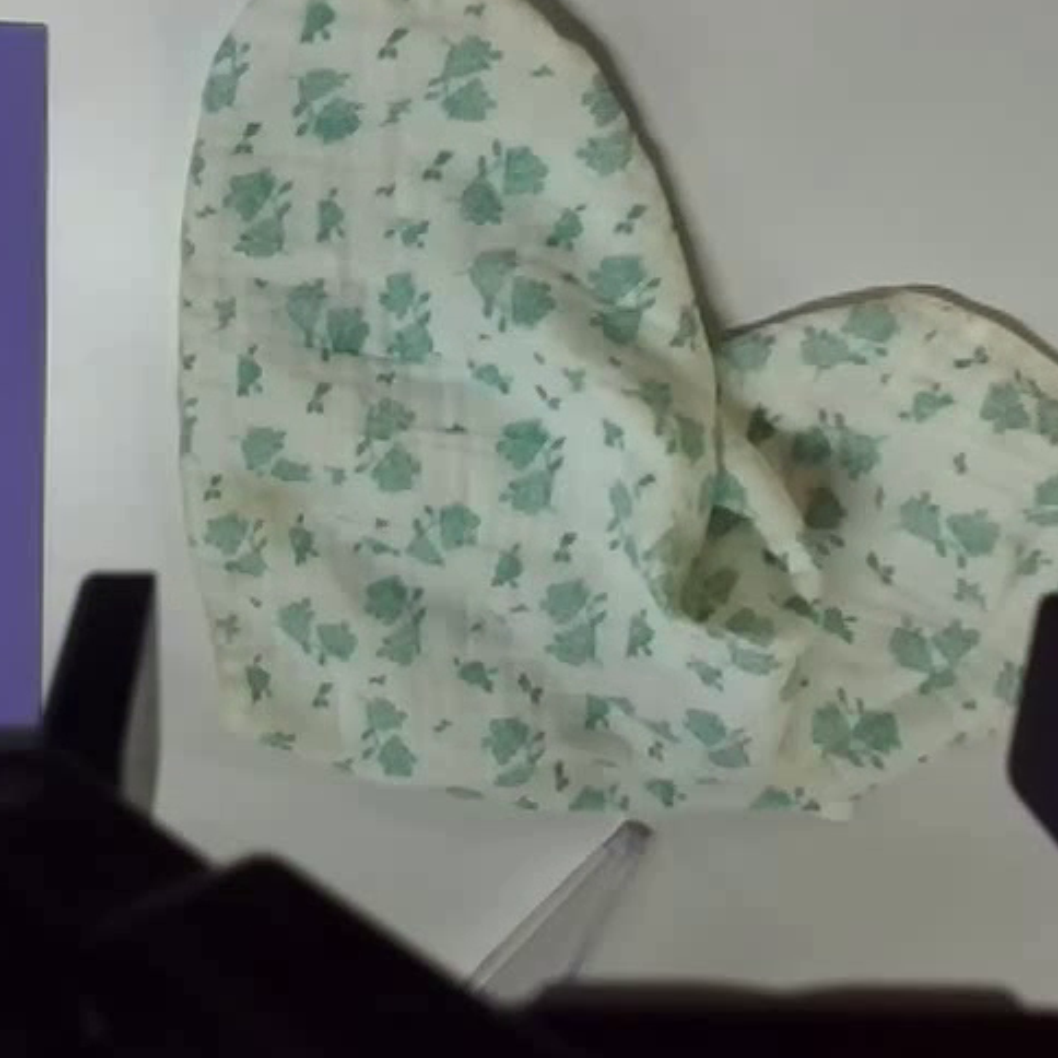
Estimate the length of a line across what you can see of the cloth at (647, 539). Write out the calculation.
Real size ≈ 28.3 cm
Endpoints: (182, 209), (945, 750)
Size in pixels = √((945 - 182)² + (750 - 209)²) = 935 px
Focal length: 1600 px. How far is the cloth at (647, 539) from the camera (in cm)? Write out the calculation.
Distance from the camera = focal length × real size / size in pixels = 1600 × 28.3 / 935 = 48.4 cm
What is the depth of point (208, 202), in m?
0.449
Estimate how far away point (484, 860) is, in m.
0.527
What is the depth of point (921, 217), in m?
0.445
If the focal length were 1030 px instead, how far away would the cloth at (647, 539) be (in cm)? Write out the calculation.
Distance from the camera = focal length × real size / size in pixels = 1030 × 28.3 / 935 = 31.2 cm
